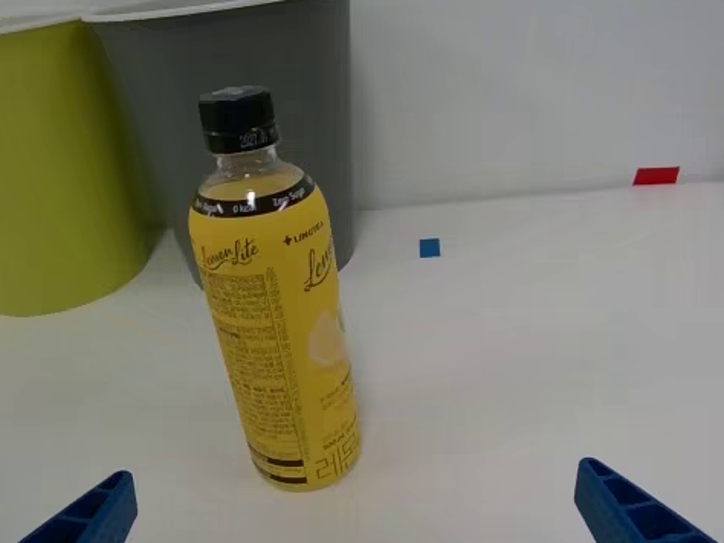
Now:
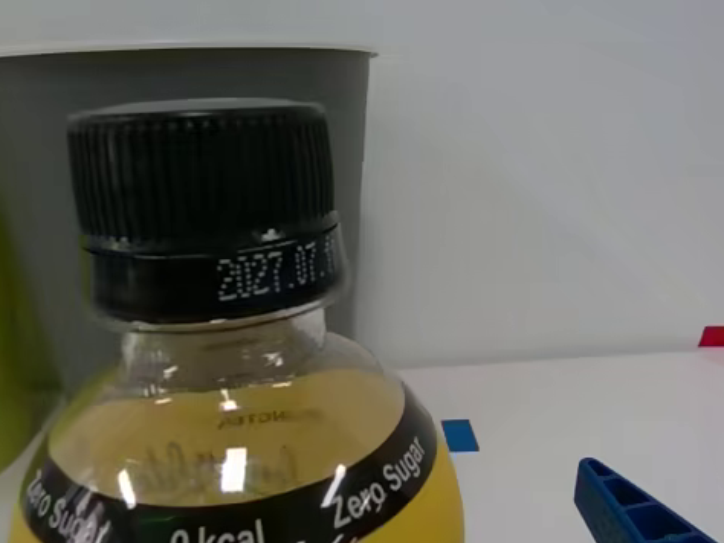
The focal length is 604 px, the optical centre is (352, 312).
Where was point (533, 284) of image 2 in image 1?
[499, 139]
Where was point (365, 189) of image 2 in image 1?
[367, 72]
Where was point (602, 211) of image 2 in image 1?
[551, 79]
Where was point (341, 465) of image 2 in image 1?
[277, 191]
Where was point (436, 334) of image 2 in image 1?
[426, 181]
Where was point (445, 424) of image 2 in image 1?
[422, 242]
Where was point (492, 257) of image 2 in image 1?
[466, 119]
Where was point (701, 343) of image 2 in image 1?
[635, 182]
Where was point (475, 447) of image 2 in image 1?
[438, 254]
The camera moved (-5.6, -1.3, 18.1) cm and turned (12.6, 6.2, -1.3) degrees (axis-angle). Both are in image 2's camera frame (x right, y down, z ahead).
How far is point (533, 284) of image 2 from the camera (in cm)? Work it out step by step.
In image 1: (499, 139)
Lens distortion: small
Without the rotation = (499, 139) rotated by (-12.6, -6.2, 1.3) degrees = (429, 281)
Parallax in x = 429 − 533 = -104 px
Pixels from centre = 429 − 352 = 77 px
Depth = (focal length × move right − pixels from centre × move ahead) ÷ parallax = (604 × (-5.6) − 77 × 18.1) ÷ (-104) = (-3382.4 − 1393.7) ÷ (-104) = -4776.1 ÷ (-104) = 45.9 cm
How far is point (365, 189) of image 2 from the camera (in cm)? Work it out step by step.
In image 1: (367, 72)
Lens distortion: small
Without the rotation = (367, 72) rotated by (-12.6, -6.2, 1.3) degrees = (306, 215)
Parallax in x = 306 − 365 = -59 px
Pixels from centre = 306 − 352 = -46 px
Depth = (focal length × move right − pixels from centre × move ahead) ÷ parallax = (604 × (-5.6) − (-46) × 18.1) ÷ (-59) = (-3382.4 − (-832.6)) ÷ (-59) = -2549.8 ÷ (-59) = 43.2 cm
